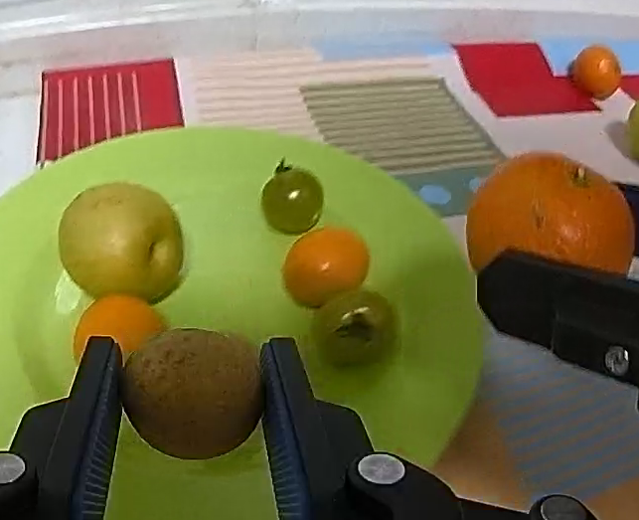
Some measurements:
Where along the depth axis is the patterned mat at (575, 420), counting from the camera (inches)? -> Somewhere near 9.0 in.
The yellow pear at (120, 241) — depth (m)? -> 0.214 m from the camera.
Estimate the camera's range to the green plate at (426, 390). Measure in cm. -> Looks like 21.7 cm.
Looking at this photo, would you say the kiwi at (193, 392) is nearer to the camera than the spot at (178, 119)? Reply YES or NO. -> YES
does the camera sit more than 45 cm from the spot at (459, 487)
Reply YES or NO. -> NO
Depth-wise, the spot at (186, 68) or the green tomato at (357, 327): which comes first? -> The green tomato at (357, 327), it seems.
